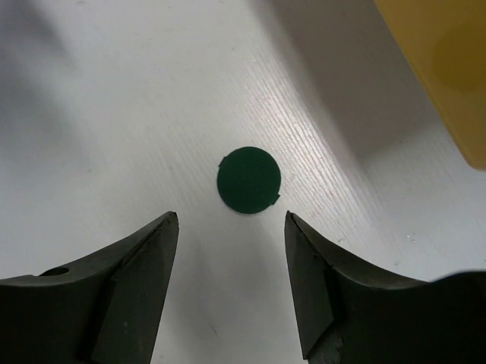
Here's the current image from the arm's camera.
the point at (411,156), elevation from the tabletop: 0 cm
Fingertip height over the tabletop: 10 cm
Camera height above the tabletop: 24 cm
